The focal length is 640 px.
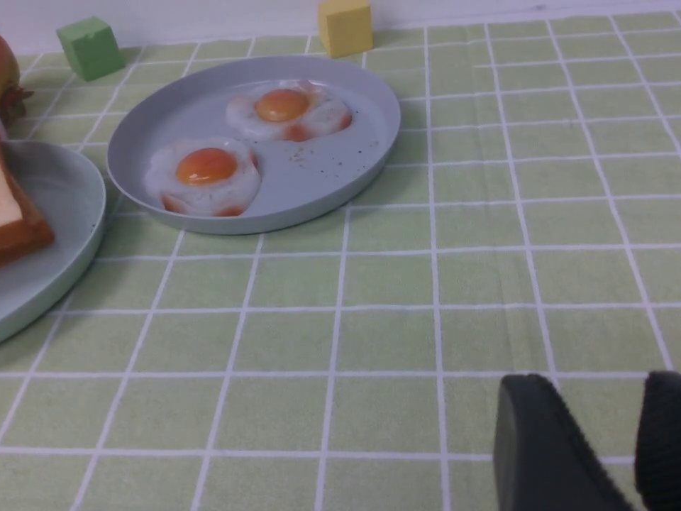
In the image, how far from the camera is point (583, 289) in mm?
311

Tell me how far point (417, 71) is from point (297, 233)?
0.642ft

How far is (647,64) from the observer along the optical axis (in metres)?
0.46

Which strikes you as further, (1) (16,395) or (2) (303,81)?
(2) (303,81)

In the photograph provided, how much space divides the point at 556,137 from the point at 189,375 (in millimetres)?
266

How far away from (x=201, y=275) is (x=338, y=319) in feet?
0.27

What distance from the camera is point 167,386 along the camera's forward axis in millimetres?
292

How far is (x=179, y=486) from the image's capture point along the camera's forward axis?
255 millimetres

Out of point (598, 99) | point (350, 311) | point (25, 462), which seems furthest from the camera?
point (598, 99)

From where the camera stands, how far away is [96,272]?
354 millimetres

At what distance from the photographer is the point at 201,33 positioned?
56.9cm

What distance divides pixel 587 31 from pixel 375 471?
40.4 cm

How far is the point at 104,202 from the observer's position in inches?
14.34

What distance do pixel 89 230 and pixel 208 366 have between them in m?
0.13

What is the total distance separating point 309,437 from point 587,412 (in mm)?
114

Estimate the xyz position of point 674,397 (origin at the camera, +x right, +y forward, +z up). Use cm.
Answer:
(5.1, 9.8, -2.2)

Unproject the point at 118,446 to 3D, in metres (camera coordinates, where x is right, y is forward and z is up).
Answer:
(-0.094, 0.271, -0.081)

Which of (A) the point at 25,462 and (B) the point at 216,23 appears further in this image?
(B) the point at 216,23

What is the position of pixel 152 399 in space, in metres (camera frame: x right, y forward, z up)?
(-0.084, 0.287, -0.065)

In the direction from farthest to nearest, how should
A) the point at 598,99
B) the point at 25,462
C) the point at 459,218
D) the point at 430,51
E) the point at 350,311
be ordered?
the point at 430,51, the point at 598,99, the point at 459,218, the point at 350,311, the point at 25,462

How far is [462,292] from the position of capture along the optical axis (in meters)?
0.32

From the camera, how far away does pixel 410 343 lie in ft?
0.97

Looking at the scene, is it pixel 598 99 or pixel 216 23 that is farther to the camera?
pixel 216 23
